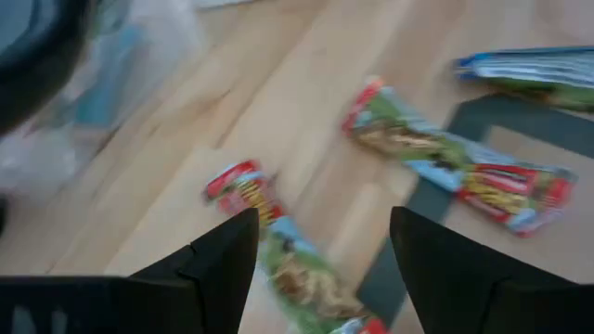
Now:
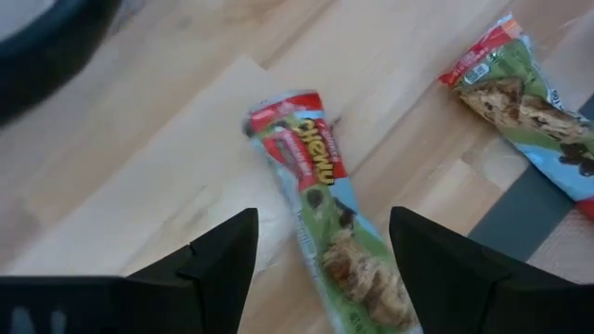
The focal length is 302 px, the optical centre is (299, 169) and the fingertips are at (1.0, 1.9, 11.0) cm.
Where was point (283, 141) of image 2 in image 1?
[234, 198]
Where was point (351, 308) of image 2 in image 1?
[302, 310]
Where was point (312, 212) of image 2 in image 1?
[261, 246]
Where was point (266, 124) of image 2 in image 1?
[221, 189]
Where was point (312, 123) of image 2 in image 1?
[252, 181]
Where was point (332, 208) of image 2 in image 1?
[274, 240]
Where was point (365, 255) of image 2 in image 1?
[305, 270]
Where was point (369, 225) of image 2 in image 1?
[308, 247]
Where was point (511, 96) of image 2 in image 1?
[384, 130]
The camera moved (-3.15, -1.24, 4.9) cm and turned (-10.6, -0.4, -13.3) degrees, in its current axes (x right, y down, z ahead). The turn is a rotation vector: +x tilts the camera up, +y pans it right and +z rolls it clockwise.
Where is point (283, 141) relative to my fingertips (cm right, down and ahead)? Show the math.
Same point in image 1: (234, 198)
Lens distortion: small
Corrected for the turn = (234, 198) rotated by (10.6, 0.4, 13.3) degrees = (237, 127)
Disparity in x = 237 - 283 = -46 px
Pixels from centre = 237 - 299 = -62 px
Depth = (focal length * move right - pixels from centre * move ahead) / disparity = (302 * (-3.15) - (-62) * 4.9) / (-46) = (-951.3 - (-303.8)) / (-46) = -647.5 / (-46) = 14.1 cm
Right of the camera = (x - centre x) * depth / focal length = (283 - 299) * 14.1 / 302 = -0.7 cm
Down from the camera = (y - centre y) * depth / focal length = (141 - 169) * 14.1 / 302 = -1.3 cm
From the fingertips = (right, down, depth) - fingertips = (-0.7, -1.3, 14.1) - (1.0, 1.9, 11.0) = (-1.7, -3.2, 3.1) cm
Between the fingers? no
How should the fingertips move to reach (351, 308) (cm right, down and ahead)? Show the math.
Same point in image 1: (302, 310)
Lens distortion: small
Corrected for the turn = (302, 310) rotated by (10.6, 0.4, 13.3) degrees = (280, 245)
Disparity in x = 280 - 351 = -71 px
Pixels from centre = 280 - 299 = -19 px
Depth = (focal length * move right - pixels from centre * move ahead) / disparity = (302 * (-3.15) - (-19) * 4.9) / (-71) = (-951.3 - (-93.1)) / (-71) = -858.2 / (-71) = 12.1 cm
Right of the camera = (x - centre x) * depth / focal length = (351 - 299) * 12.1 / 302 = 2.1 cm
Down from the camera = (y - centre y) * depth / focal length = (308 - 169) * 12.1 / 302 = 5.6 cm
From the fingertips = (right, down, depth) - fingertips = (2.1, 5.6, 12.1) - (1.0, 1.9, 11.0) = (1.1, 3.7, 1.1) cm
Between the fingers? no
